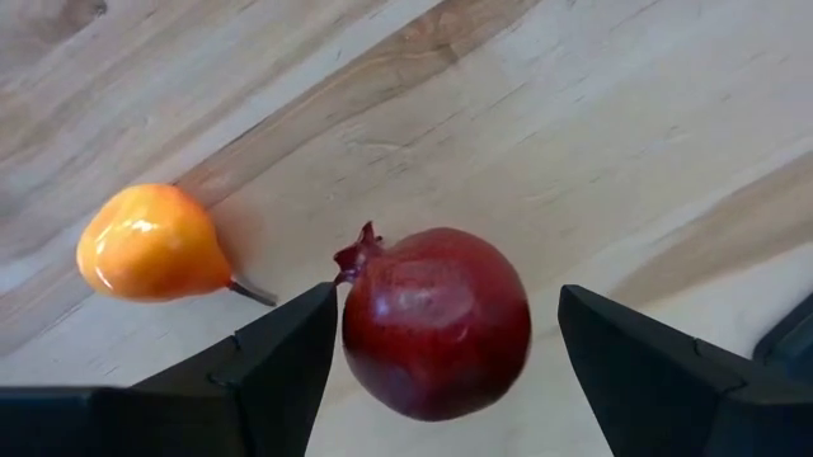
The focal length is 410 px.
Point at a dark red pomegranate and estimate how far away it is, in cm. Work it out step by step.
Location: (436, 321)
Edges: (426, 231), (446, 418)
Size in pixels = √((446 - 426)² + (418 - 231)²) = 188 px
True size ≈ 4.5 cm
Distance from the camera = focal length × true size / size in pixels = 410 × 4.5 / 188 = 9.8 cm
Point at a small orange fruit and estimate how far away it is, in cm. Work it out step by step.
Location: (150, 259)
Edges: (139, 186), (160, 300)
Size in pixels = √((160 - 139)² + (300 - 186)²) = 116 px
True size ≈ 3.0 cm
Distance from the camera = focal length × true size / size in pixels = 410 × 3.0 / 116 = 10.6 cm
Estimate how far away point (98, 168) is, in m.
0.120
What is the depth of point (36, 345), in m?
0.135
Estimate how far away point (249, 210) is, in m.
0.125
